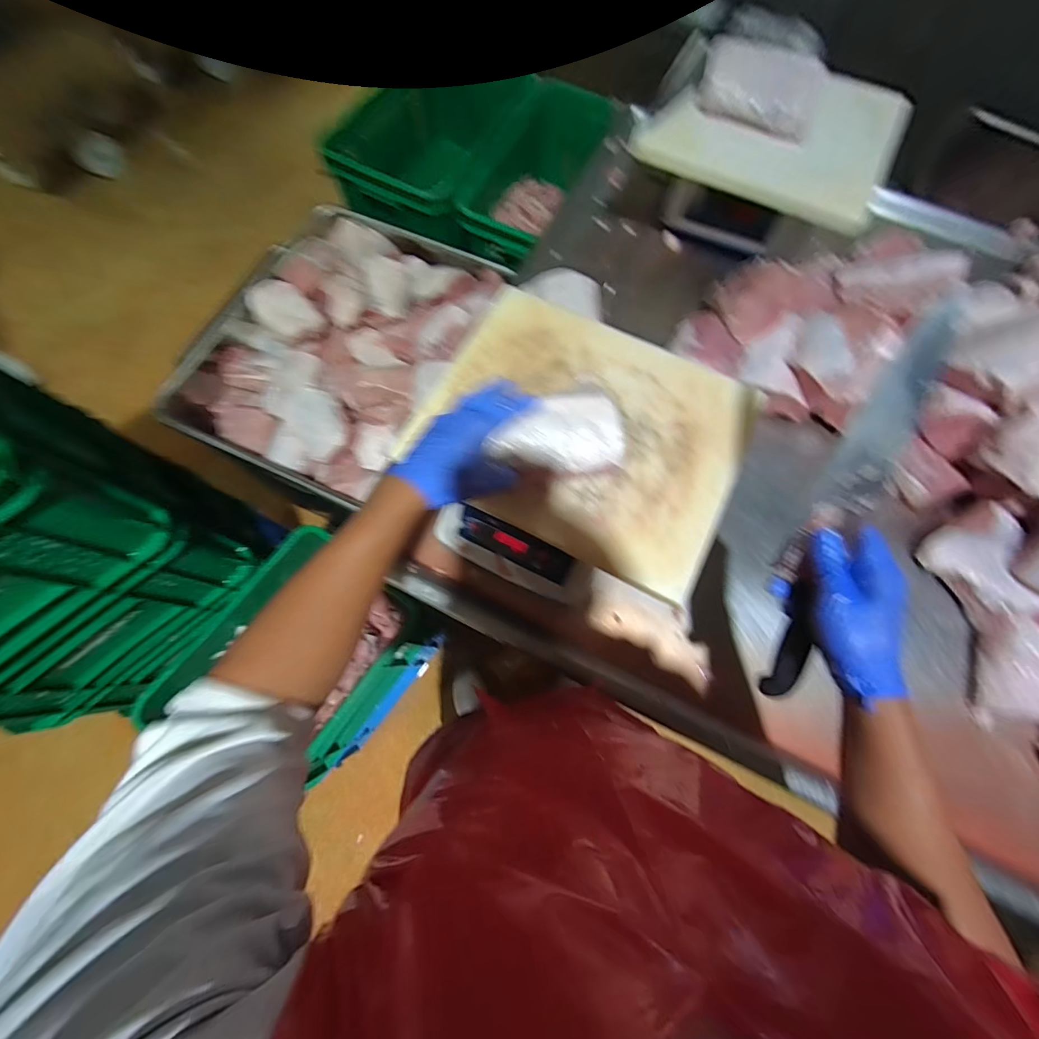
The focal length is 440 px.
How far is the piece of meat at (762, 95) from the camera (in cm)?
68.6
